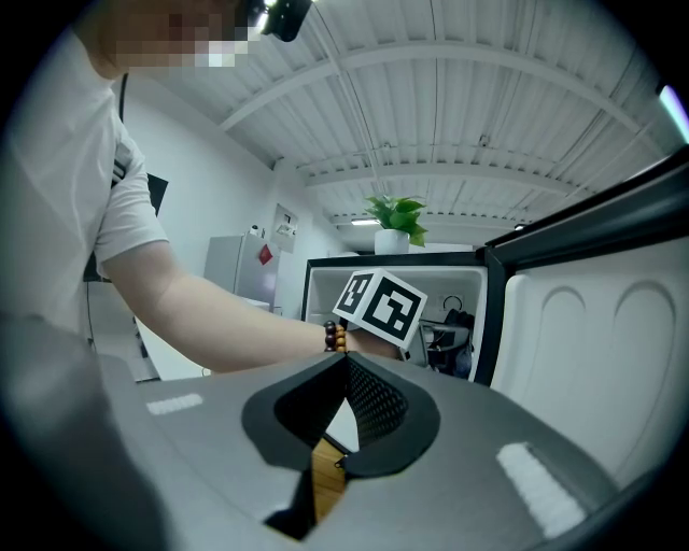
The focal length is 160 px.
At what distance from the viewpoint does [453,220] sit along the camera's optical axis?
10.412 ft

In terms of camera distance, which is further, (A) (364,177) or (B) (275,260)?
(A) (364,177)

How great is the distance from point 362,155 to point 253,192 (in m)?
1.548

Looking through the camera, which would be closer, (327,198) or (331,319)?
(331,319)

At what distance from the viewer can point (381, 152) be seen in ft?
6.135

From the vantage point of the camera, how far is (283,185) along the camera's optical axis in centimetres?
212.1

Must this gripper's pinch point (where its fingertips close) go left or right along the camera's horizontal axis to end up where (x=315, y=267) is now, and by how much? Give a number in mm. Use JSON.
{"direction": "left", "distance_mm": 75}

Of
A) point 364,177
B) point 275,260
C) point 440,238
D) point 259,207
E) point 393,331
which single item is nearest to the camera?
point 393,331

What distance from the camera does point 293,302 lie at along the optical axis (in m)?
2.472

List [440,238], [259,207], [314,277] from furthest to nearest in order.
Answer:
[440,238] → [259,207] → [314,277]

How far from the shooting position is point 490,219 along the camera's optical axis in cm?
283.6

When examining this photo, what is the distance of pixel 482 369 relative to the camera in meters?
0.121

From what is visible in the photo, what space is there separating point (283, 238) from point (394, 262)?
2255mm

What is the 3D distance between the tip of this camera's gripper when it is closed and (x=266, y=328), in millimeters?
92

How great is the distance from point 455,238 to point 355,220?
2.394m

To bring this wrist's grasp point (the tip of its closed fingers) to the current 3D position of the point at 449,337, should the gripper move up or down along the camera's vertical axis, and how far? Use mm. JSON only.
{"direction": "down", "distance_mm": 33}

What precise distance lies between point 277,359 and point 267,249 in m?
1.553

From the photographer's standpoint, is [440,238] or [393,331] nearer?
[393,331]

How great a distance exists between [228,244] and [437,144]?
8.363 feet

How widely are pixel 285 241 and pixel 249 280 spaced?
110.9 centimetres

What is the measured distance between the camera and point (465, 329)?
0.195 meters

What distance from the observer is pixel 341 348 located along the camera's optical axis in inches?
6.29

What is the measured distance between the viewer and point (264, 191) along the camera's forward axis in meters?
1.953

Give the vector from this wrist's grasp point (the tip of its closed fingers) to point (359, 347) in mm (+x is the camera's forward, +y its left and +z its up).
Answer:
(57, -18, -27)

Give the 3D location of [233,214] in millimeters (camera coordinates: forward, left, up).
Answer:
(1590, 1327, 656)

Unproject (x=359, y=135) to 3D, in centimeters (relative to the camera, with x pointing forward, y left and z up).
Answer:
(163.1, -13.0, 165.8)

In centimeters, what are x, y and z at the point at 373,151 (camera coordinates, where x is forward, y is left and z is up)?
(180.6, -31.9, 155.3)
